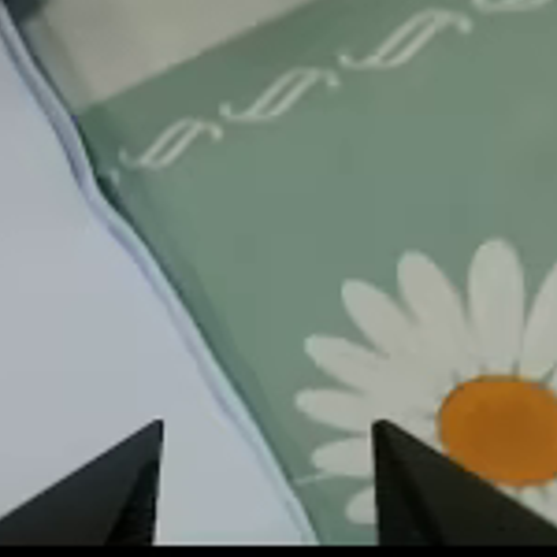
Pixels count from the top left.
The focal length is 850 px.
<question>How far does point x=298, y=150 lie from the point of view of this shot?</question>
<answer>9.6 in</answer>
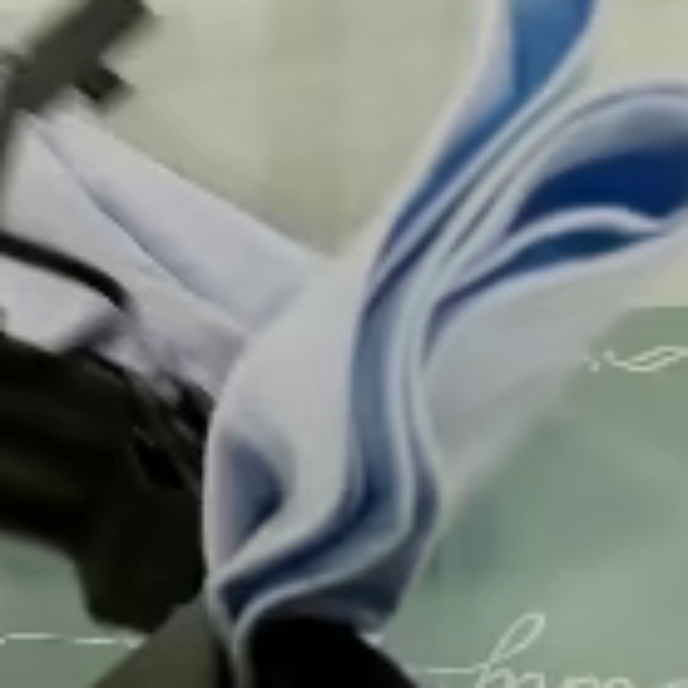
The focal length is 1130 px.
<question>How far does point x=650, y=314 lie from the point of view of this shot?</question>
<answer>16.9 in</answer>
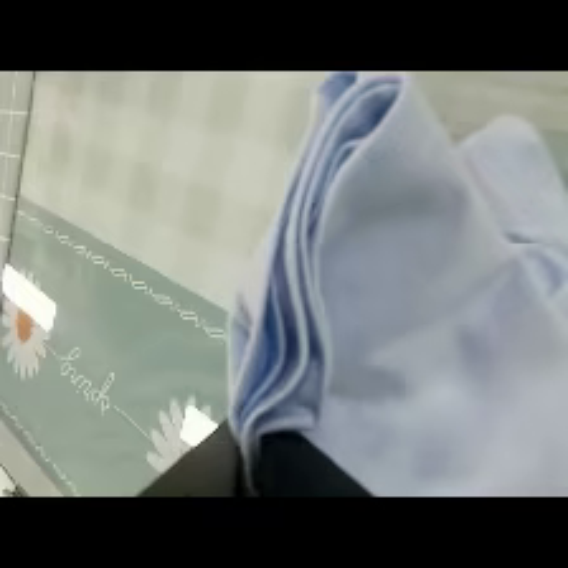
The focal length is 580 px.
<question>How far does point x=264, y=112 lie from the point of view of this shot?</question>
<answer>15.2 in</answer>
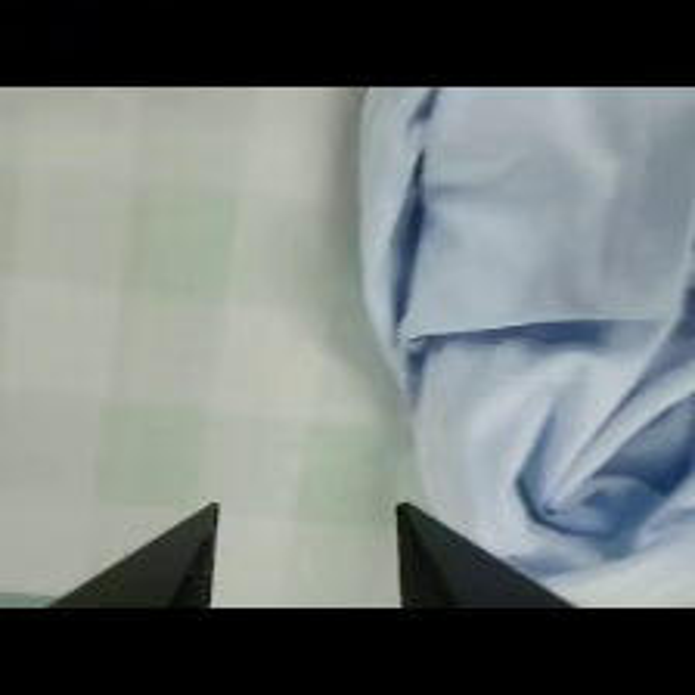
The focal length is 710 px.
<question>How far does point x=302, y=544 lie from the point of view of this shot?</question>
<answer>11.9 in</answer>
